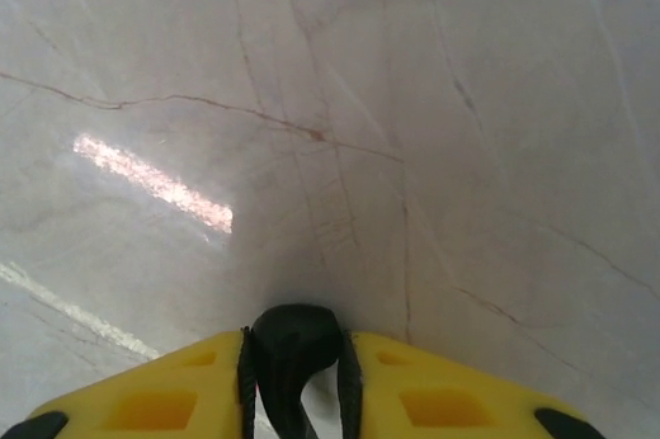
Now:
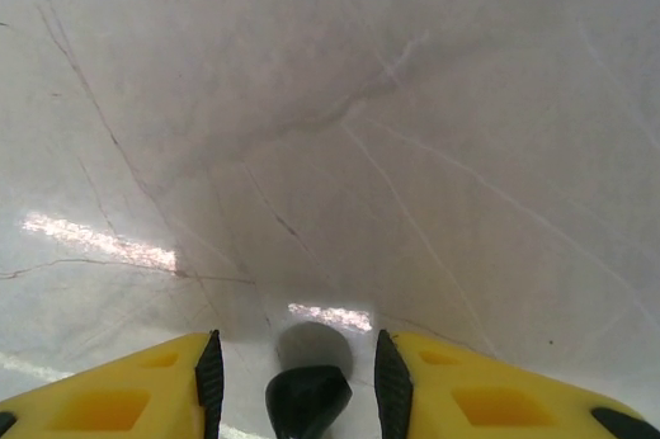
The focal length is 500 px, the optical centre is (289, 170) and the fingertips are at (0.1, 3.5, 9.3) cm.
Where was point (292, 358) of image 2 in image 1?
[421, 264]
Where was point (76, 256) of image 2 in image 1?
[196, 94]
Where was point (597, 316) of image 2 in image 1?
out of view
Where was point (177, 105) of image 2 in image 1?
out of view
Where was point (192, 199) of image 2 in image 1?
[355, 42]
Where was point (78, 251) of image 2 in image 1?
[199, 88]
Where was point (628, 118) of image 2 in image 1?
out of view
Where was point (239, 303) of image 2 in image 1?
[376, 184]
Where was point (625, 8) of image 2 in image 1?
out of view
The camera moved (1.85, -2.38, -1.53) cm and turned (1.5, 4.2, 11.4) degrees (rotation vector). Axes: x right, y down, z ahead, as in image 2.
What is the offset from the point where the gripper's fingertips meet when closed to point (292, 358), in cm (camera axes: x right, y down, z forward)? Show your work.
Match in image 1: (421, 264)
Lens distortion: small
With the camera's turn undone = (421, 264) rotated by (-1.5, -4.2, -11.4) degrees = (400, 252)
Disparity in x = 400 − 292 = 108 px
Pixels from centre = 400 − 289 = 111 px
Depth = (focal length × move right − pixels from centre × move ahead) / disparity = (500 × 1.85 − 111 × (-1.53)) / 108 = (925 − (-169.83)) / 108 = 1094.83 / 108 = 10.1 cm
Right of the camera = (x − centre x) × depth / focal length = (292 − 289) × 10.1 / 500 = 0.1 cm
Down from the camera = (y − centre y) × depth / focal length = (358 − 170) × 10.1 / 500 = 3.8 cm
Offset = (right, down, depth) − fingertips = (0.1, 3.8, 10.1) − (0.1, 3.5, 9.3) = (0.0, 0.3, 0.8) cm
Would the fingertips close on that exact spot? maybe
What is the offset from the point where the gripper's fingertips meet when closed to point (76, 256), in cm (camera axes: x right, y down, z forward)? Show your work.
Match in image 1: (196, 94)
Lens distortion: small
With the camera's turn undone = (196, 94) rotated by (-1.5, -4.2, -11.4) degrees = (146, 130)
Disparity in y = 130 − 256 = -126 px
Pixels from centre = 130 − 170 = -40 px
Depth = (focal length × move down − pixels from centre × move ahead) / disparity = (500 × (-2.38) − (-40) × (-1.53)) / (-126) = (-1190 − 61.2) / (-126) = -1251.2 / (-126) = 9.9 cm
Right of the camera = (x − centre x) × depth / focal length = (76 − 289) × 9.9 / 500 = -4.2 cm
Down from the camera = (y − centre y) × depth / focal length = (256 − 170) × 9.9 / 500 = 1.7 cm
Offset = (right, down, depth) − fingertips = (-4.2, 1.7, 9.9) − (0.1, 3.5, 9.3) = (-4.3, -1.8, 0.6) cm
Would the fingertips close on that exact spot? maybe
